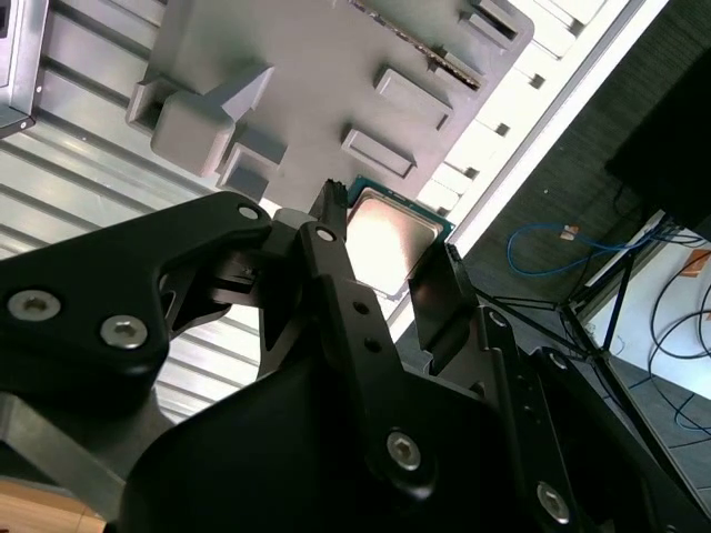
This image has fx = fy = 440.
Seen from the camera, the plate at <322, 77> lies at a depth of 12.1 in.
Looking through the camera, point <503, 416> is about 3.2 in away.
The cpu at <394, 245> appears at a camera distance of 5.9 in.
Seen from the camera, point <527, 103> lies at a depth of 12.7 in.
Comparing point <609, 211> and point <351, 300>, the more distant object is point <609, 211>.
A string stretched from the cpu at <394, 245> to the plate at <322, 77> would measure 8.0 in.
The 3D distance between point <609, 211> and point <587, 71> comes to 44.7 in.
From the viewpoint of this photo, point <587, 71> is 12.3 in away.
